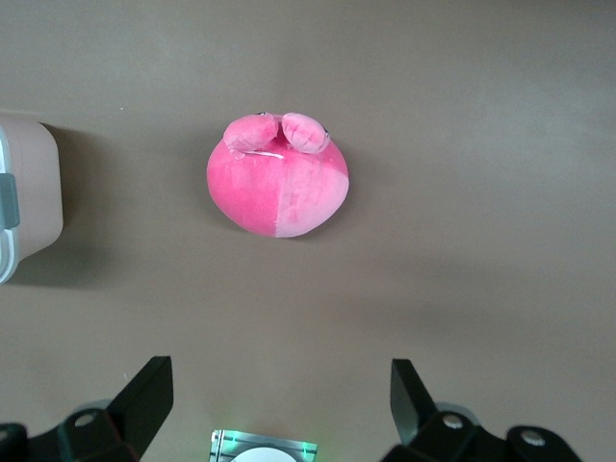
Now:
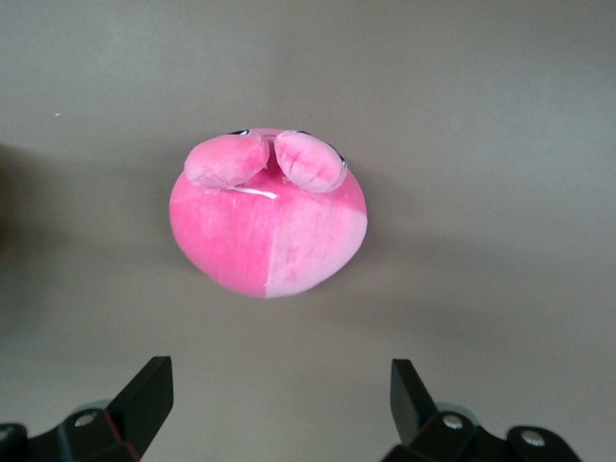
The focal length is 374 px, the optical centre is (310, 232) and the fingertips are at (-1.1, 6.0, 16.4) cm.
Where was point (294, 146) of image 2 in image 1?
[294, 121]
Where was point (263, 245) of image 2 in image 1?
[274, 191]
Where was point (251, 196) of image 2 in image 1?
[266, 157]
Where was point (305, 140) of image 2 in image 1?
[302, 117]
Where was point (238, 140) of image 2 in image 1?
[259, 117]
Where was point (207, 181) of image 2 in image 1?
[239, 144]
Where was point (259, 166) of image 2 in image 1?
[272, 134]
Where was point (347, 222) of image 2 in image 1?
[332, 179]
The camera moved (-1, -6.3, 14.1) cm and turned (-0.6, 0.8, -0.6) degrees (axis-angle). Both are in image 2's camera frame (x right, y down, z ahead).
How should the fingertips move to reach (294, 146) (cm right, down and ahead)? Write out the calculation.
In image 1: (294, 121)
Lens distortion: small
With the camera's turn undone = (294, 121) rotated by (0.6, -0.8, 0.6) degrees = (290, 116)
Parallax in y = 116 − 146 = -30 px
Pixels from centre = 116 − 232 = -116 px
Depth = (focal length × move down − pixels from centre × move ahead) ÷ parallax = (374 × (-6.3) − (-116) × 14.1) ÷ (-30) = (-2356.2 − (-1635.6)) ÷ (-30) = -720.6 ÷ (-30) = 24.0 cm
Right of the camera = (x − centre x) × depth ÷ focal length = (294 − 310) × 24.0 ÷ 374 = -1.0 cm
Down from the camera = (y − centre y) × depth ÷ focal length = (146 − 232) × 24.0 ÷ 374 = -5.5 cm
Offset = (right, down, depth) − fingertips = (-1.0, -5.5, 24.0) − (-1.1, 6.0, 16.4) = (0.1, -11.5, 7.6) cm
Between the fingers? no
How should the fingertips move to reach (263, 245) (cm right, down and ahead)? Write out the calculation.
In image 1: (274, 191)
Lens distortion: small
With the camera's turn undone = (274, 191) rotated by (0.6, -0.8, 0.6) degrees = (269, 187)
Parallax in y = 187 − 245 = -58 px
Pixels from centre = 187 − 232 = -45 px
Depth = (focal length × move down − pixels from centre × move ahead) ÷ parallax = (374 × (-6.3) − (-45) × 14.1) ÷ (-58) = (-2356.2 − (-634.5)) ÷ (-58) = -1721.7 ÷ (-58) = 29.7 cm
Right of the camera = (x − centre x) × depth ÷ focal length = (263 − 310) × 29.7 ÷ 374 = -3.7 cm
Down from the camera = (y − centre y) × depth ÷ focal length = (245 − 232) × 29.7 ÷ 374 = 1.0 cm
Offset = (right, down, depth) − fingertips = (-3.7, 1.0, 29.7) − (-1.1, 6.0, 16.4) = (-2.6, -5.0, 13.3) cm
Between the fingers? no
